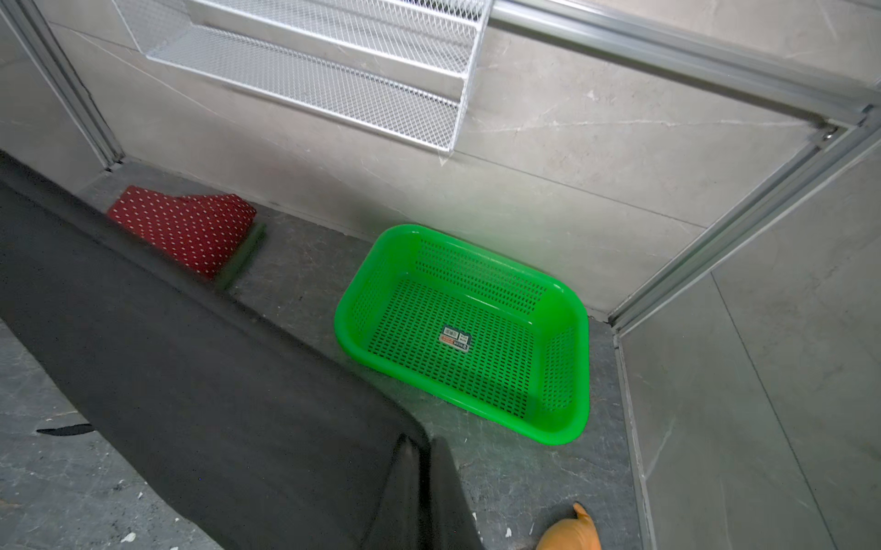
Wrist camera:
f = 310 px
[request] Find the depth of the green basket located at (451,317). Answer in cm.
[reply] Approximately 56.4 centimetres.
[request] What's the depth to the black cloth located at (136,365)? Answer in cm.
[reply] Approximately 11.8 centimetres.
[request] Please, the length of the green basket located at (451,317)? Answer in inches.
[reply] Approximately 14.4 inches.
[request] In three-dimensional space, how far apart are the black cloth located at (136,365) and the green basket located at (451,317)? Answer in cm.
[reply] Approximately 47.5 centimetres.
